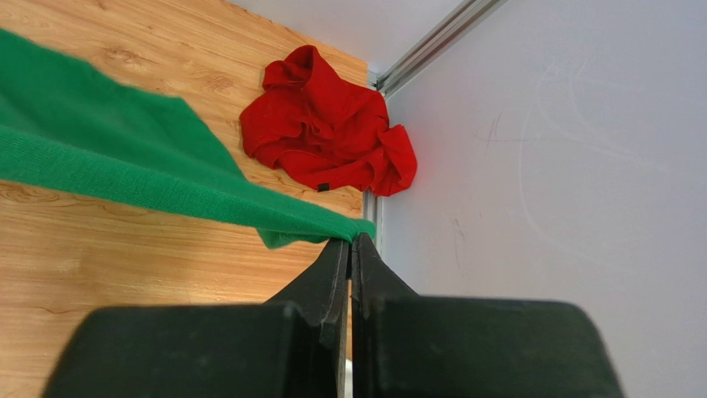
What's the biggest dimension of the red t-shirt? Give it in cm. 26.0
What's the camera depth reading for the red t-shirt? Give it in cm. 50.9
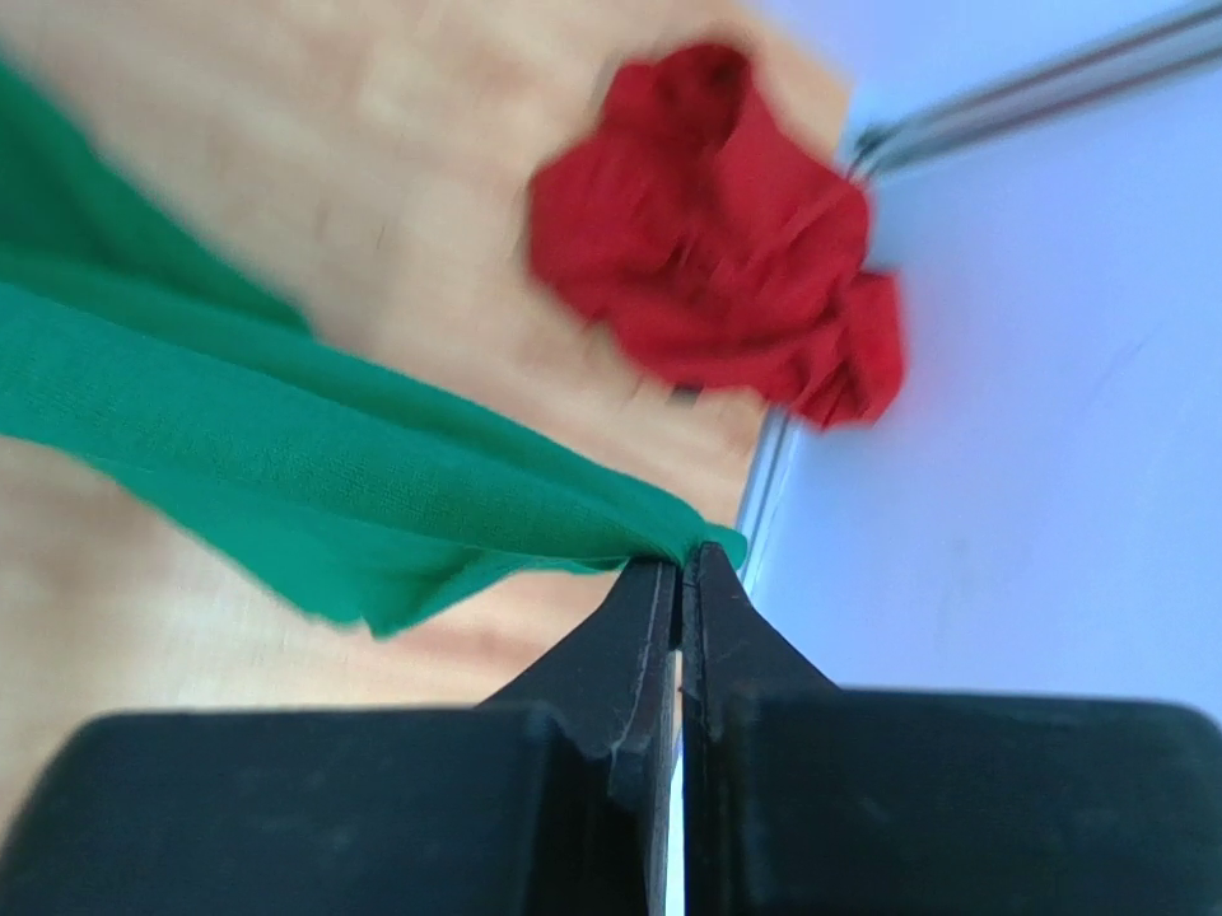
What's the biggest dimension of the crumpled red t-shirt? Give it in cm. 26.1
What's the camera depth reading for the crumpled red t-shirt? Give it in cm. 46.9
